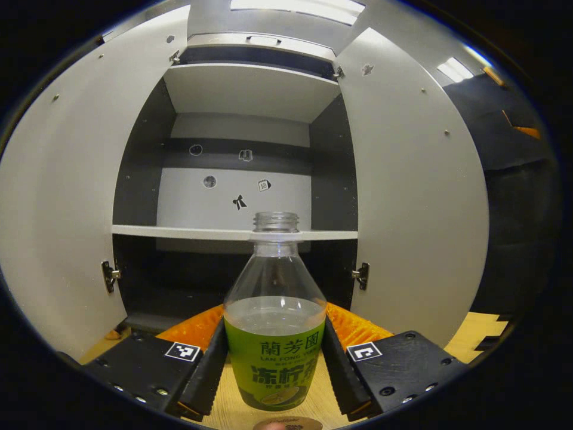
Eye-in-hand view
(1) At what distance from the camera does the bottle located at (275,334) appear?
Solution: 85 millimetres.
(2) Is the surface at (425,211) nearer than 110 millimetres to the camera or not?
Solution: No.
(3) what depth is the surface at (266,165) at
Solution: 578 millimetres.
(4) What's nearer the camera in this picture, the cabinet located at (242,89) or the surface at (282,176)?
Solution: The cabinet located at (242,89).
